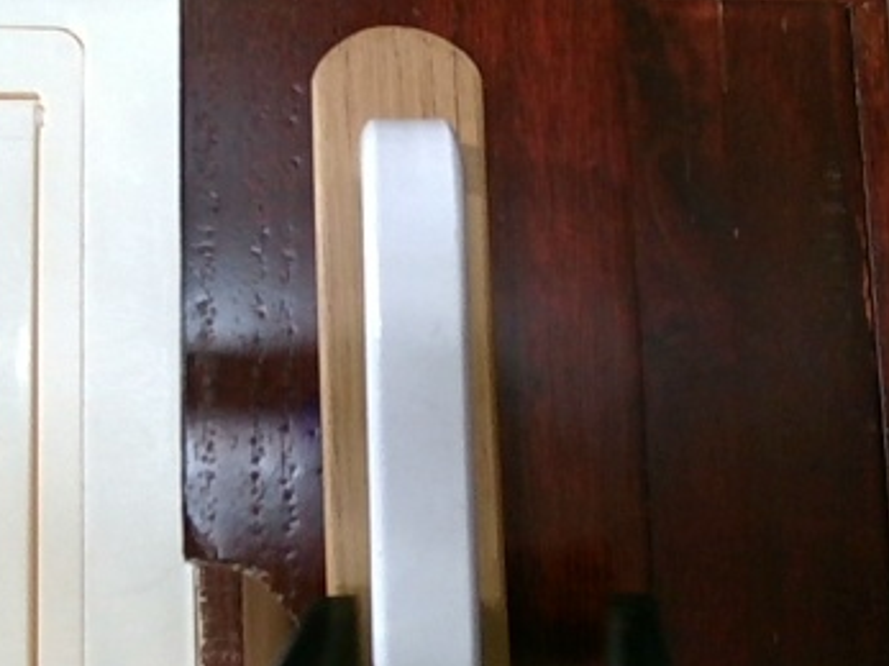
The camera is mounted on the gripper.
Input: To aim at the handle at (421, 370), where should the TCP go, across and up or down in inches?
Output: Left by 0.2 inches and up by 1.6 inches.
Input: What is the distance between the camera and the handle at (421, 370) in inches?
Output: 5.7 inches.
